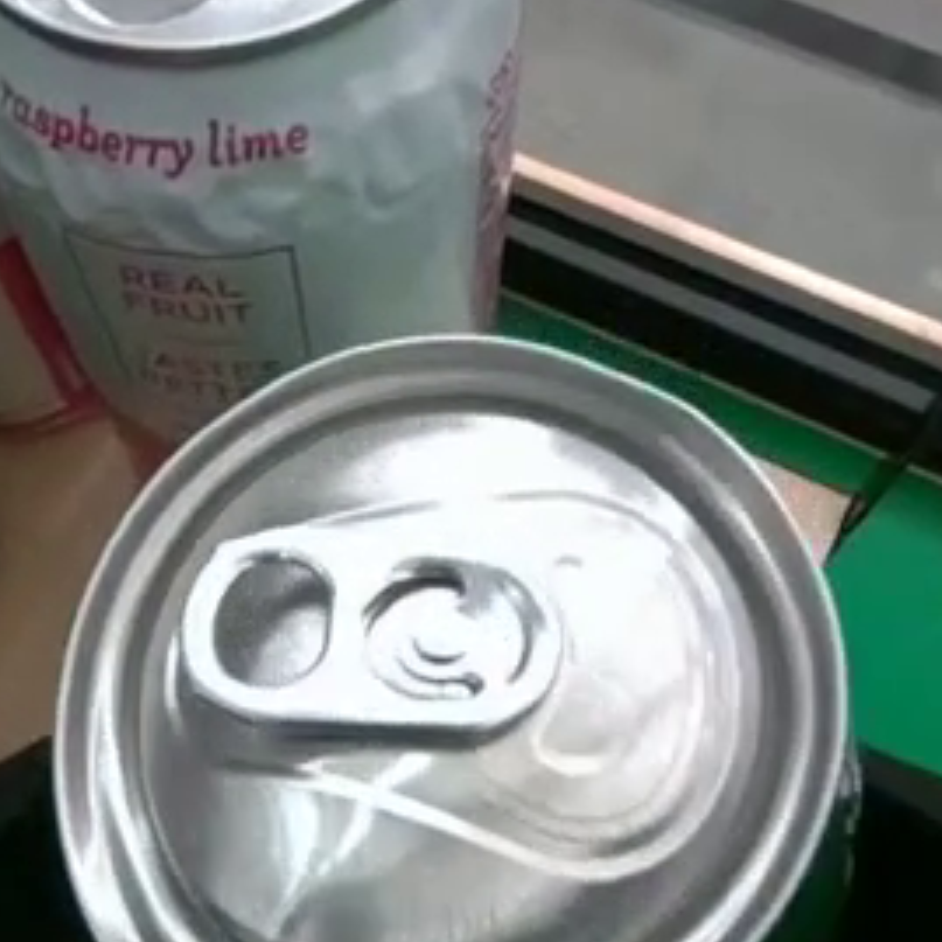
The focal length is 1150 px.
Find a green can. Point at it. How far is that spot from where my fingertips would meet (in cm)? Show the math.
Where the fingertips would meet: at (465, 799), depth ≈ 10.9 cm
Green can: at (449, 870), depth ≈ 7.8 cm
Ahead = object depth - fingertip depth = 7.8 - 10.9 = -3.1 cm
Right of the fingertips ≈ -0.4 cm
Down from the fingertips ≈ 0.0 cm
Total distance = √(ahead² + right² + down²) = √((-3.1)² + (-0.4)² + 0.0²) = 3.1 cm
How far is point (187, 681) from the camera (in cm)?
8.4
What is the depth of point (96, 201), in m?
0.117
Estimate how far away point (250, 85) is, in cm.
10.7
